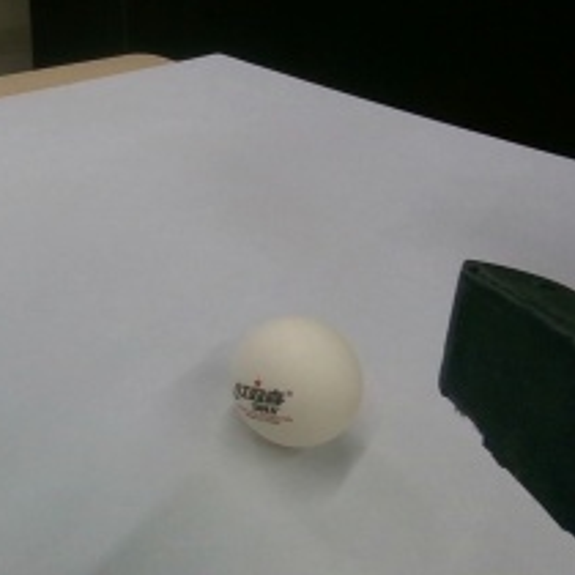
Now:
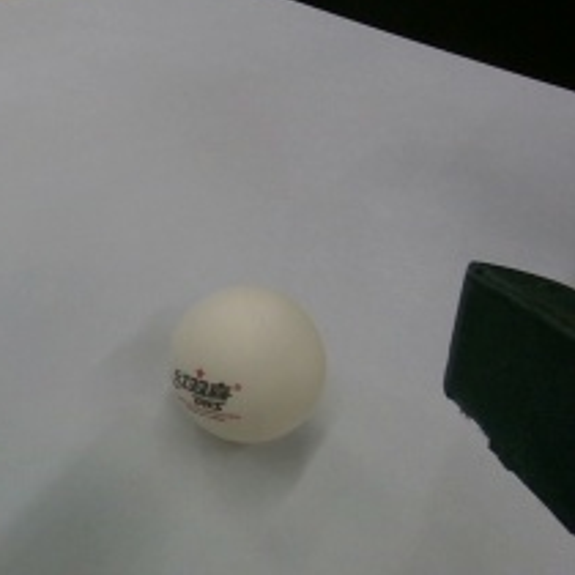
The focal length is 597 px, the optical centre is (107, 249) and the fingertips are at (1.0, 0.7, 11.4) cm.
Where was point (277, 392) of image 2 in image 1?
[323, 401]
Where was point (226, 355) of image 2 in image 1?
[279, 366]
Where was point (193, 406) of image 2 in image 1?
[251, 413]
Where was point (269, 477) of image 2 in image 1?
[319, 480]
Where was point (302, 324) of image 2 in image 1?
[344, 348]
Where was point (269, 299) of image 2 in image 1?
[315, 325]
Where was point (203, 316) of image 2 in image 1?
[257, 336]
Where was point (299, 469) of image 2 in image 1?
[345, 473]
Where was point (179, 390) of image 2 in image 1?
[239, 400]
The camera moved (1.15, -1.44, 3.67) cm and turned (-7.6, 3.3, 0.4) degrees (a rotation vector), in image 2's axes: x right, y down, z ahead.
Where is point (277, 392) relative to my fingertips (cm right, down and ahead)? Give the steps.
Match in image 1: (323, 401)
Lens distortion: small
Without the rotation = (323, 401) rotated by (7.6, -3.3, -0.4) degrees = (281, 316)
Disparity in y = 316 − 392 = -76 px
Pixels from centre = 316 − 249 = 67 px
Depth = (focal length × move down − pixels from centre × move ahead) / disparity = (597 × (-1.44) − 67 × 3.67) / (-76) = (-859.68 − 245.89) / (-76) = -1105.57 / (-76) = 14.5 cm
Right of the camera = (x − centre x) × depth / focal length = (277 − 107) × 14.5 / 597 = 4.1 cm
Down from the camera = (y − centre y) × depth / focal length = (392 − 249) × 14.5 / 597 = 3.5 cm
Offset = (right, down, depth) − fingertips = (4.1, 3.5, 14.5) − (1.0, 0.7, 11.4) = (3.1, 2.8, 3.1) cm
Would closing now pinch that exact spot? no
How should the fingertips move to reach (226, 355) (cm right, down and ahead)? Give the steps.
Match in image 1: (279, 366)
Lens distortion: small
Without the rotation = (279, 366) rotated by (7.6, -3.3, -0.4) degrees = (240, 283)
Disparity in y = 283 − 355 = -72 px
Pixels from centre = 283 − 249 = 34 px
Depth = (focal length × move down − pixels from centre × move ahead) / disparity = (597 × (-1.44) − 34 × 3.67) / (-72) = (-859.68 − 124.78) / (-72) = -984.46 / (-72) = 13.7 cm
Right of the camera = (x − centre x) × depth / focal length = (226 − 107) × 13.7 / 597 = 2.7 cm
Down from the camera = (y − centre y) × depth / focal length = (355 − 249) × 13.7 / 597 = 2.4 cm
Offset = (right, down, depth) − fingertips = (2.7, 2.4, 13.7) − (1.0, 0.7, 11.4) = (1.7, 1.7, 2.3) cm
Would closing now pinch that exact spot? no
